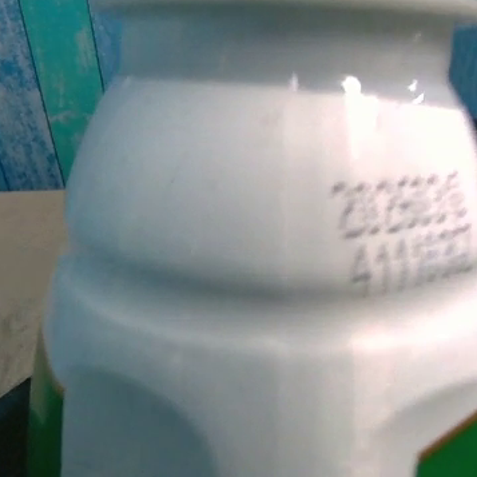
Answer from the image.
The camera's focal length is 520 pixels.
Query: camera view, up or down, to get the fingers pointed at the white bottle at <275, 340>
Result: up
